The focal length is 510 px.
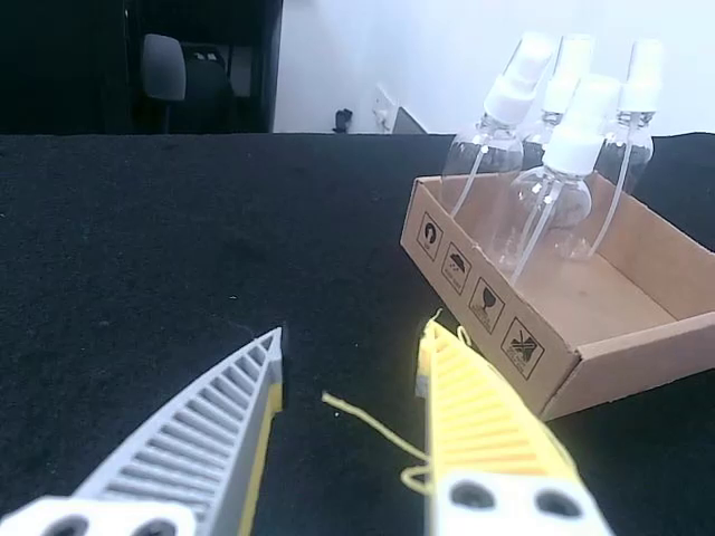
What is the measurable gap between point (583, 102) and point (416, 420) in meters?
0.163

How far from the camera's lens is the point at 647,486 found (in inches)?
9.11

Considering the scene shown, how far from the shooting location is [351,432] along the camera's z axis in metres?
0.233

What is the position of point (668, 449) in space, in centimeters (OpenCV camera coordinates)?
(15.9, 9.2, 24.9)

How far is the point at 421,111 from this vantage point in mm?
1349

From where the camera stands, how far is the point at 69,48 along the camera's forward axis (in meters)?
0.616

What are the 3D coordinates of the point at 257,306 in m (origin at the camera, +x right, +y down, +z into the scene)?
(-0.048, 0.025, 0.286)

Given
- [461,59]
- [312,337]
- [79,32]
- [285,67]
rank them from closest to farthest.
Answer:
[312,337], [79,32], [461,59], [285,67]

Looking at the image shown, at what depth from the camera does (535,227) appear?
259 mm

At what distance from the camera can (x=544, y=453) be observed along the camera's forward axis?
85 mm

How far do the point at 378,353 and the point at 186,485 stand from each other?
0.200 meters

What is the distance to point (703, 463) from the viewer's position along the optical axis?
244 millimetres

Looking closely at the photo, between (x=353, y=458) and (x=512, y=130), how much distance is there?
18.4cm

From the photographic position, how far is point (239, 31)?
1.432 m

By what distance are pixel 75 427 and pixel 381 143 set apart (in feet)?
1.144

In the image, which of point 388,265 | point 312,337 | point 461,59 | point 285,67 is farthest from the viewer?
point 285,67

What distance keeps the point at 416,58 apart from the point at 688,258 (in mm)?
1160

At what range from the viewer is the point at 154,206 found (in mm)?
345

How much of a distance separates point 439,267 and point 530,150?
8.2 centimetres

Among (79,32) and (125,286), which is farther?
(79,32)

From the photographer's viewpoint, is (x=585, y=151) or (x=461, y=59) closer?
(x=585, y=151)

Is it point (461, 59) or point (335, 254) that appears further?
point (461, 59)

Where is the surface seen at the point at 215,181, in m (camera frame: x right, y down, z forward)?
(-0.096, -0.060, 0.380)
